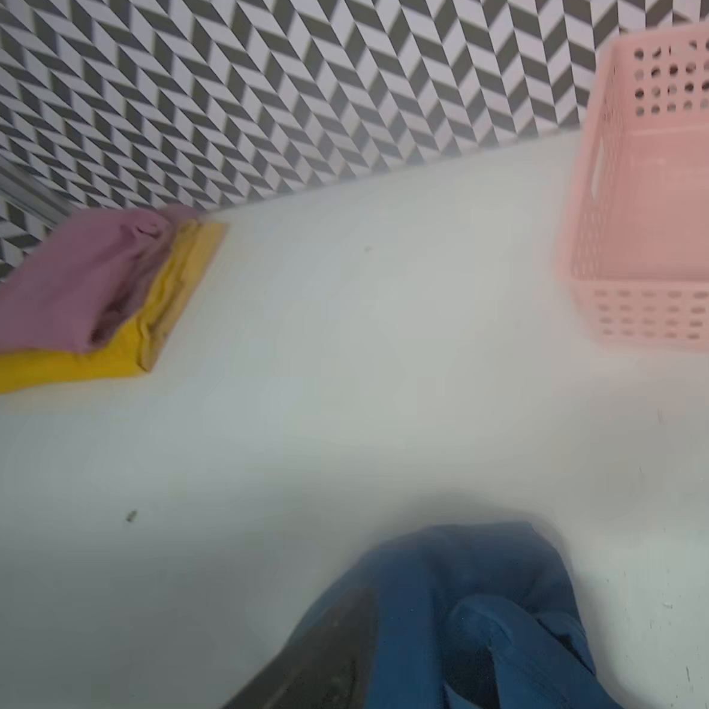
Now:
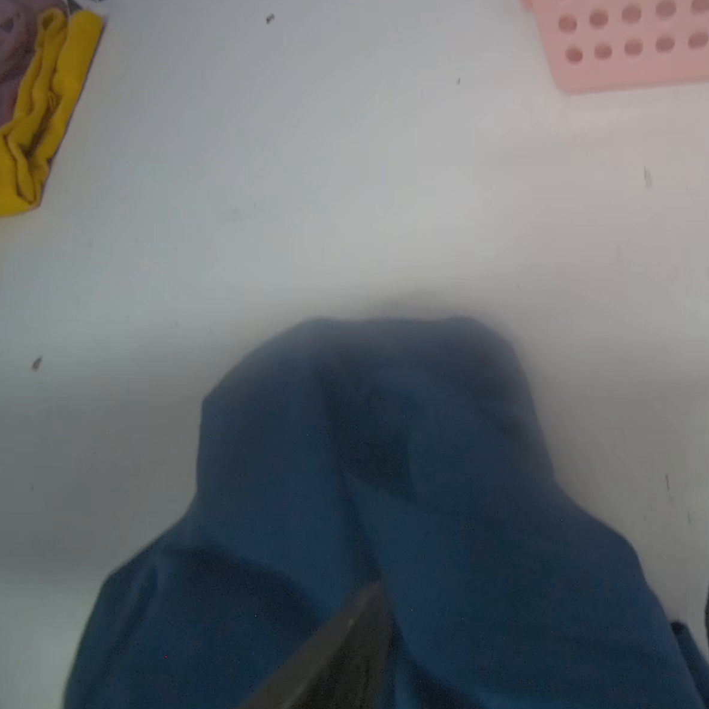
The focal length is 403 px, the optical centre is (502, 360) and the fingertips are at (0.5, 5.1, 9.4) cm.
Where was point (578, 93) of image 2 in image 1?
[607, 340]
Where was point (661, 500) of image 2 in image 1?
[683, 691]
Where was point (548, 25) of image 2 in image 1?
[586, 294]
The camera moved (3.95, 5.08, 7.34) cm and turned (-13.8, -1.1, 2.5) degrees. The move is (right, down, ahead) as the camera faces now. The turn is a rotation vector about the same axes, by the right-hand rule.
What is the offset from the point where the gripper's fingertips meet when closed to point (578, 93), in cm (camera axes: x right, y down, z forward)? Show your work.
Match in image 1: (607, 340)
Lens distortion: small, but non-square pixels can throw off triangulation
Estimated depth ≈ 22.6 cm
Right of the camera ≈ 4.3 cm
Down from the camera ≈ -14.0 cm
Offset = (right, down, depth) - fingertips = (4.3, -14.0, 22.6) - (0.5, 5.1, 9.4) = (3.8, -19.1, 13.2) cm
Between the fingers? no
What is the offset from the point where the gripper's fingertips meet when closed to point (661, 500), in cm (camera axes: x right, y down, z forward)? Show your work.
Match in image 1: (683, 691)
Lens distortion: small, but non-square pixels can throw off triangulation
Estimated depth ≈ 16.8 cm
Right of the camera ≈ 6.6 cm
Down from the camera ≈ 5.4 cm
Offset = (right, down, depth) - fingertips = (6.6, 5.4, 16.8) - (0.5, 5.1, 9.4) = (6.1, 0.3, 7.4) cm
Between the fingers? no
